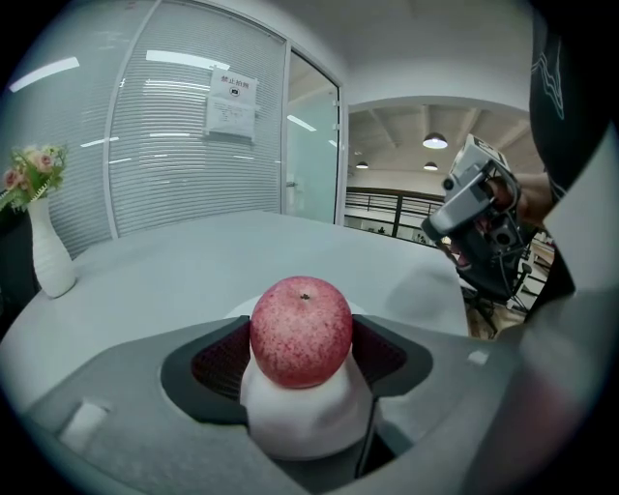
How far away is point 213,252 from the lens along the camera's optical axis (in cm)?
30.0

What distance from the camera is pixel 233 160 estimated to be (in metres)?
0.785

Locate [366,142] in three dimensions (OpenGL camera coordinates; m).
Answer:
(1.859, 3.328, -3.996)

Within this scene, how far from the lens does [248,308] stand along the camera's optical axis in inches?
5.86

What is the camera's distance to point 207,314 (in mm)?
141

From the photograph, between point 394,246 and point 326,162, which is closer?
point 394,246

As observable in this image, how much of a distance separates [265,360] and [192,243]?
1.417ft

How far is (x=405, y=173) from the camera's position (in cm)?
403.3

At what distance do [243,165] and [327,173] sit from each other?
1.175m

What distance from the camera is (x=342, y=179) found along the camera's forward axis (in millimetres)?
1781

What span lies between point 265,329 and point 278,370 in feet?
0.080

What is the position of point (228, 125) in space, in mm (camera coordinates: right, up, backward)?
(-493, 740, -683)

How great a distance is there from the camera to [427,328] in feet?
0.406

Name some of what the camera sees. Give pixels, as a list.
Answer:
- plate [307,421]

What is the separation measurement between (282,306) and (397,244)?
15.97 inches

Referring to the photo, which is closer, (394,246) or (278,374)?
(278,374)

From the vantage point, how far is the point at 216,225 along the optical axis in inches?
21.62

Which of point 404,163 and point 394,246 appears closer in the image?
point 394,246
